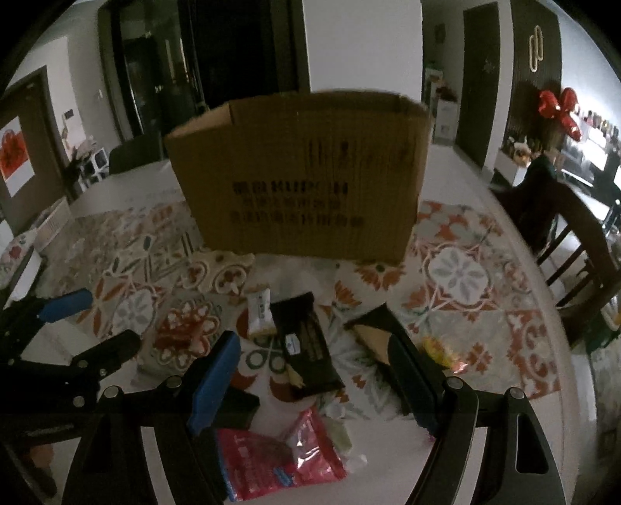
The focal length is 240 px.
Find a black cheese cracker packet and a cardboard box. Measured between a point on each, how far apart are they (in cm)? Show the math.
Black cheese cracker packet: at (311, 372), depth ~ 16.2 cm
Cardboard box: at (315, 174), depth ~ 17.6 cm
Offset across the image ~ 14.8 cm
Depth offset = 17.6 - 16.2 = 1.4 cm
Straight-line distance = sqrt(offset across the image**2 + depth offset**2) = sqrt(14.8**2 + 1.4**2) = 14.9 cm
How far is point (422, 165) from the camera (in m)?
0.154
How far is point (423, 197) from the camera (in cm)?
32.4
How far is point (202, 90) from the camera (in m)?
1.107
